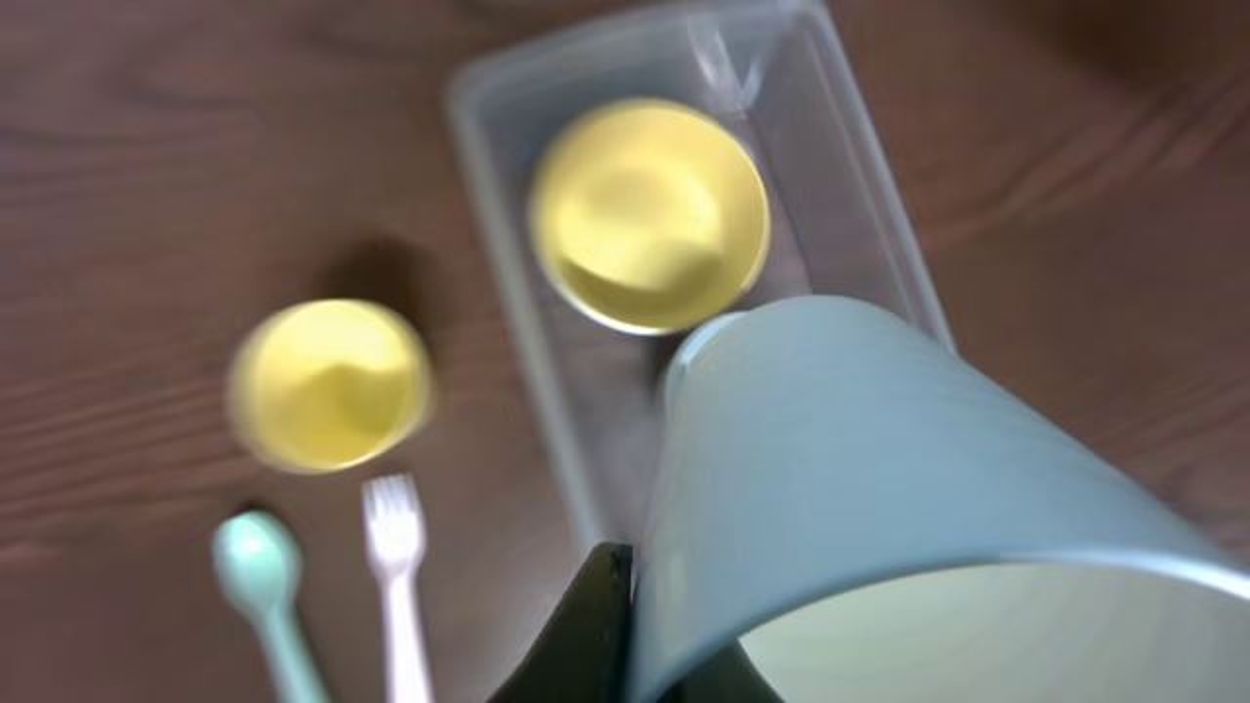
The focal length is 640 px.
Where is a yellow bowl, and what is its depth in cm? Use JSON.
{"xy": [649, 206], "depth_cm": 33.2}
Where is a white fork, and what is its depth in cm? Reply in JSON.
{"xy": [393, 506], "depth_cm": 34.8}
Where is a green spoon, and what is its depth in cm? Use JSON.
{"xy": [254, 543], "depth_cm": 33.3}
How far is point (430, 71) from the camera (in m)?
0.375
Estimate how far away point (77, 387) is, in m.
0.342
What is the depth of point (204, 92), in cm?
36.2
